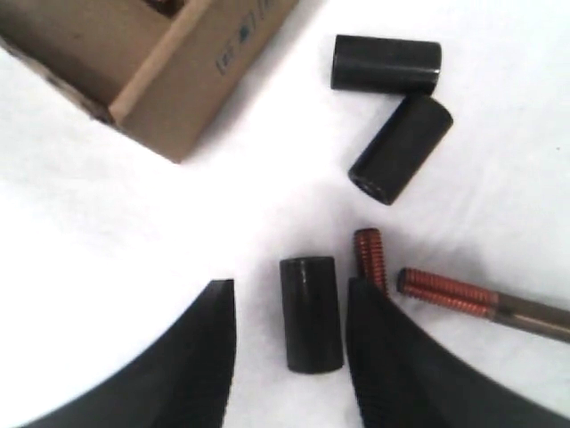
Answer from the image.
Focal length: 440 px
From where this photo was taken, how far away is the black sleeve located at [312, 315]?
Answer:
I'd estimate 122 mm.
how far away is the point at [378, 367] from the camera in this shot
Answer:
87 mm from the camera.
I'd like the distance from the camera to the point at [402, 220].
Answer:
The camera is 141 mm from the point at [402, 220].
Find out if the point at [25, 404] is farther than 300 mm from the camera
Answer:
No.
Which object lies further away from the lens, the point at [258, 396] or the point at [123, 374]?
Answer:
The point at [258, 396] is the more distant one.
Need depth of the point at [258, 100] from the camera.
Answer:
Roughly 146 mm.
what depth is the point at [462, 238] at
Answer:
Depth: 142 mm.
